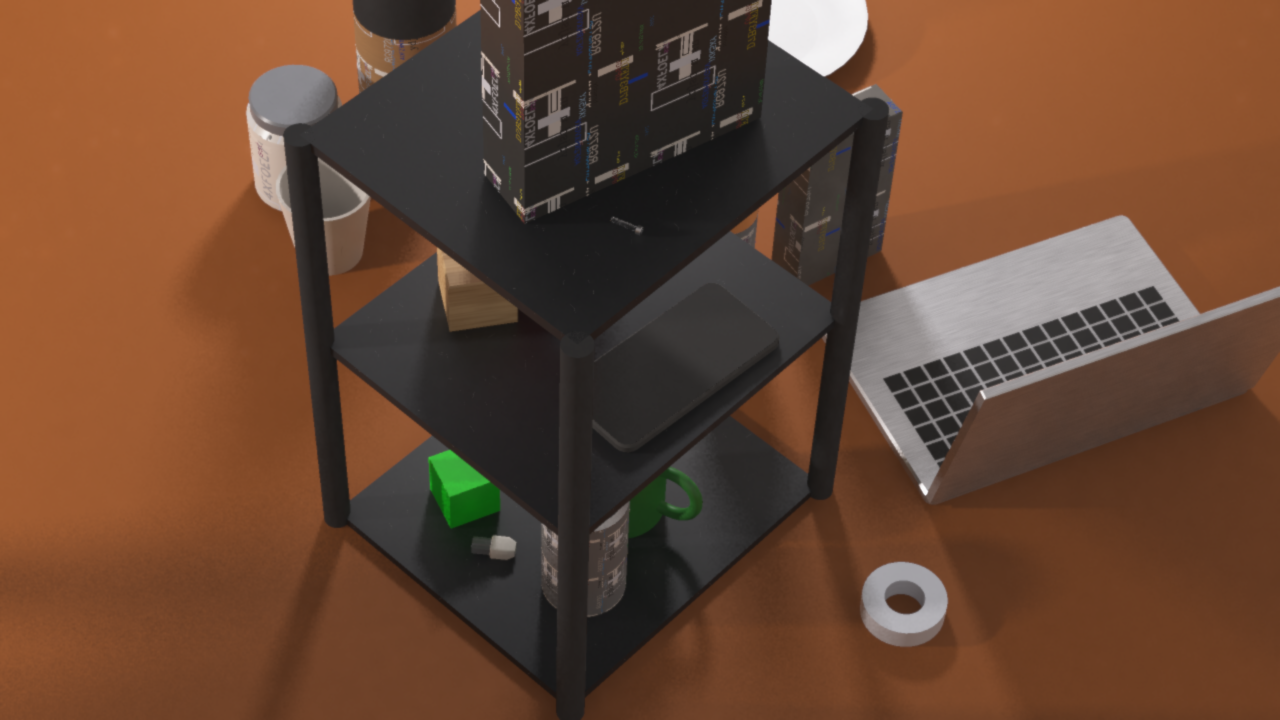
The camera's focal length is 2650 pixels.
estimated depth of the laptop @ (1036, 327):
225 cm
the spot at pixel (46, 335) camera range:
222 cm
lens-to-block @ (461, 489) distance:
207 cm
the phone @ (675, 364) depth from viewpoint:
193 cm
